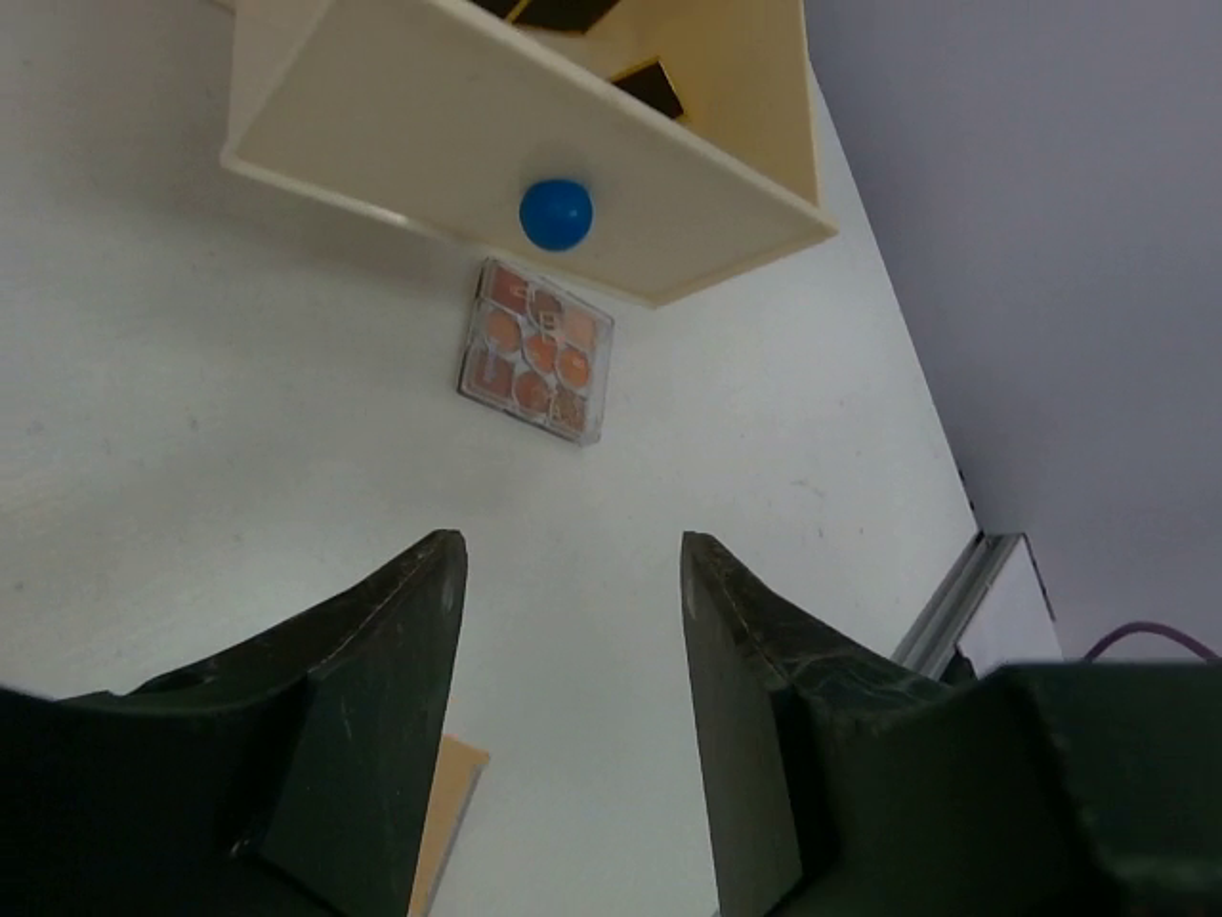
Q: How far is the peach square compact at column 537, row 358 from where the picture was taken? A rough figure will do. Reply in plain English.
A: The peach square compact at column 537, row 358 sits about 13 in away.
Q: What is the true 3D distance from the peach square compact at column 537, row 358 to the blue knob at column 558, row 209? A rough figure will do. Reply in plain English.
A: The distance is about 5 in.
Q: Does the blue knob at column 558, row 209 fit in 0.33 in of space side to side? (Y/N)
A: N
